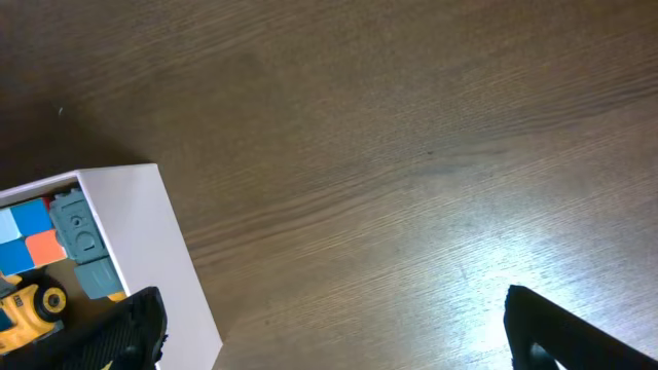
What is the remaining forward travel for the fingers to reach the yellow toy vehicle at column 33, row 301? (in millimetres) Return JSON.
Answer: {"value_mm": 136}
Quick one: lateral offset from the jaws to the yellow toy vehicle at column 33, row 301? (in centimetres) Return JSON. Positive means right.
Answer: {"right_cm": -24.4}
